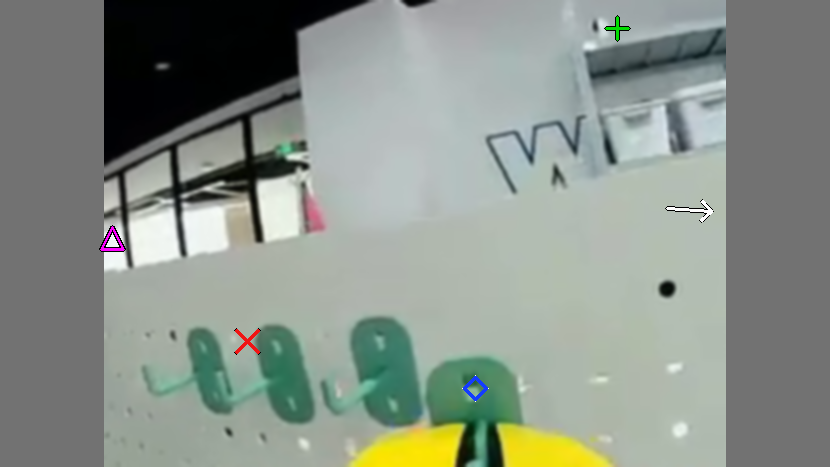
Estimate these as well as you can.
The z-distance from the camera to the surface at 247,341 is 0.21 meters.
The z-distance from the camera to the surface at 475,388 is 0.12 meters.
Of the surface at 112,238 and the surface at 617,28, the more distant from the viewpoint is the surface at 112,238.
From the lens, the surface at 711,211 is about 0.13 meters away.
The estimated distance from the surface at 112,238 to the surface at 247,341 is 5.34 meters.
